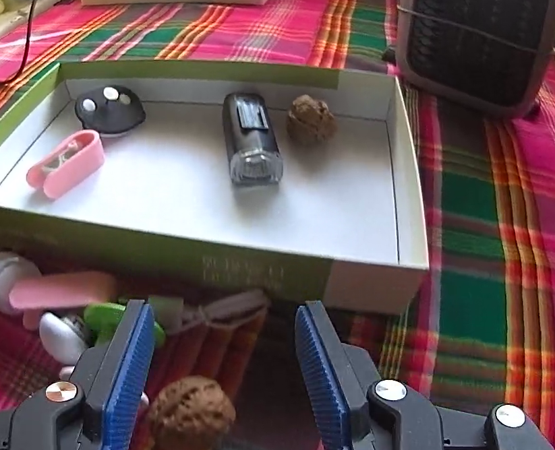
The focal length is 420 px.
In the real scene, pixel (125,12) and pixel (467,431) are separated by 19.9 in, point to point.
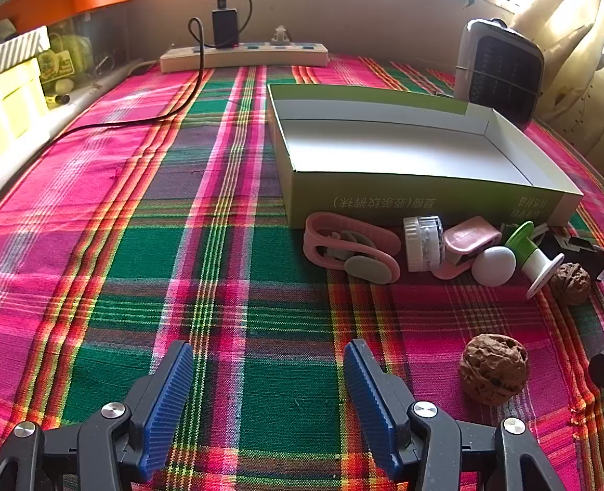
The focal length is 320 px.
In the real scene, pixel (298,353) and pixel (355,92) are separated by 9.0 in, point to point.
